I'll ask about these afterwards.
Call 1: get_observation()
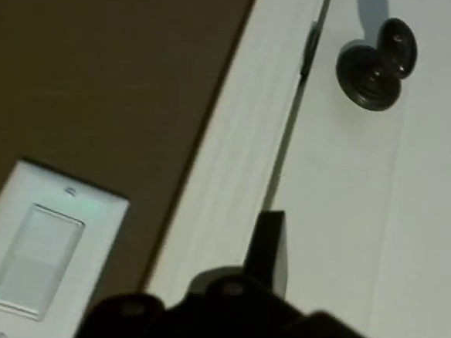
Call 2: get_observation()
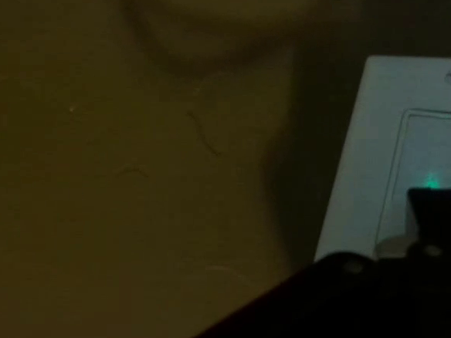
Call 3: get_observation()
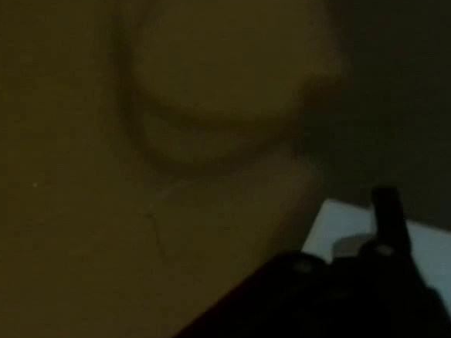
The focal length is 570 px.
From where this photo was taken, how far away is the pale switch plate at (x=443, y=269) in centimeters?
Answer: 21.6
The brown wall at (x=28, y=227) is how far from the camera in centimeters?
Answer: 28.4
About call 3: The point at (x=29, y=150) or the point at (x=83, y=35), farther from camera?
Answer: point at (x=83, y=35)
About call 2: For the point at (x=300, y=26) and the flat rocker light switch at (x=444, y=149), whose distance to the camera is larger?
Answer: point at (x=300, y=26)
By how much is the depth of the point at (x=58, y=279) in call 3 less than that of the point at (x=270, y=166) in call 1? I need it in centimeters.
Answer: 20.0
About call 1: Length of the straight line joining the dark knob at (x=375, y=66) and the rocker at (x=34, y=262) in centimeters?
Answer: 32.1
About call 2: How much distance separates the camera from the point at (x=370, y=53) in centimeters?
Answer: 22.5
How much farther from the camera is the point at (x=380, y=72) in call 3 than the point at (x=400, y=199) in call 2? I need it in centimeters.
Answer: 10.9
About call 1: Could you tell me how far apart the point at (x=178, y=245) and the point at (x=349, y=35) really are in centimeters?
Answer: 27.2
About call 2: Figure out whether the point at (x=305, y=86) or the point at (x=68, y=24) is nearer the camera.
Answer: point at (x=305, y=86)
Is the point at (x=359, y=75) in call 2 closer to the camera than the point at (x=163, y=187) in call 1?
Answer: yes
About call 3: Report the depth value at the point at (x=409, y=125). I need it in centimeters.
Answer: 26.8
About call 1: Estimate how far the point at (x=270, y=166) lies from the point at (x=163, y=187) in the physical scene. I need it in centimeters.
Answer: 8.7
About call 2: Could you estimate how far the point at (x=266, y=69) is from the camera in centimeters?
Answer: 24.5
